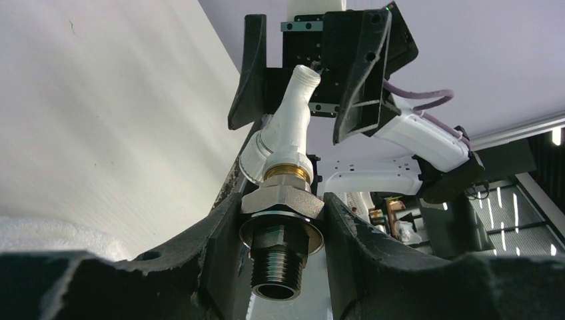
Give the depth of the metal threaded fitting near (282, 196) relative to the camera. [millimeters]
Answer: 120
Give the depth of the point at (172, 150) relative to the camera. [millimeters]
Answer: 438
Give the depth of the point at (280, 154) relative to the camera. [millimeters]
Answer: 148
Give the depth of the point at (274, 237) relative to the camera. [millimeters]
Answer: 114
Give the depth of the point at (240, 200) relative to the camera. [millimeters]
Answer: 131
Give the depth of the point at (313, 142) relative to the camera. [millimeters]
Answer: 876
